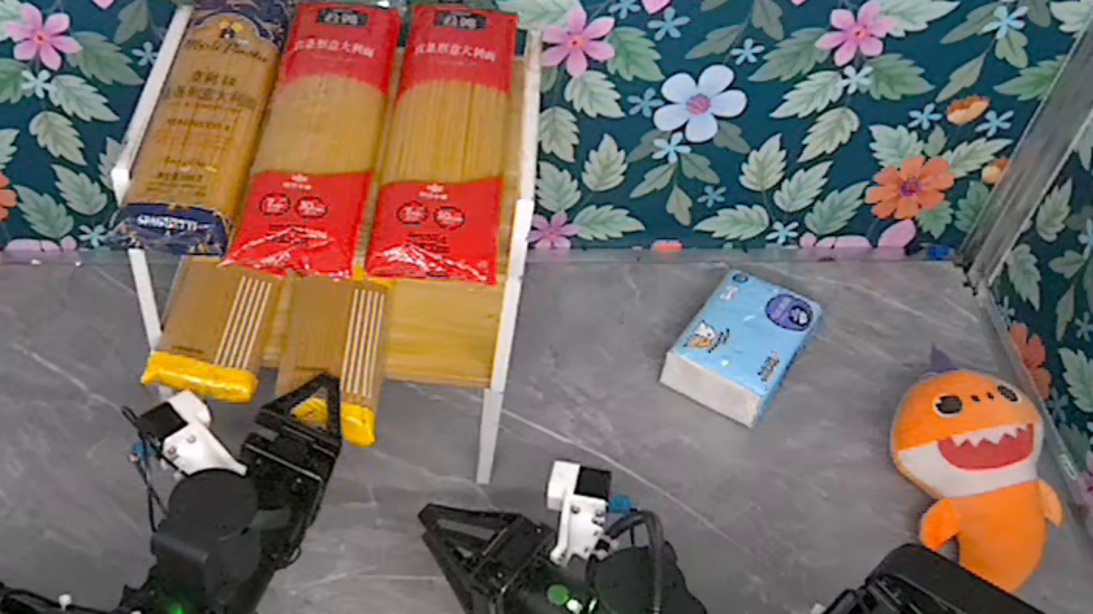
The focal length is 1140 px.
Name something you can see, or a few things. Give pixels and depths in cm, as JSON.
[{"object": "blue gold spaghetti bag", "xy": [206, 132], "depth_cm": 81.8}, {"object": "blue tissue pack", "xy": [739, 352], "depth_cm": 107.7}]
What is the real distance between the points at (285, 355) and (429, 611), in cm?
25.6
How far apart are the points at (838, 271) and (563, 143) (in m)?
0.34
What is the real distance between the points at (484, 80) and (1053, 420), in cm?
72.0
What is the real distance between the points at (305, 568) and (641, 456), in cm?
33.2
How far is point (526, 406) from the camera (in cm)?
111.0
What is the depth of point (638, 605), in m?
0.71
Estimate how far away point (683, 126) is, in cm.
114.7
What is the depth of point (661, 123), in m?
1.14
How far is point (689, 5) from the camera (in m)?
1.04
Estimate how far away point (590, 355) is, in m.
1.15
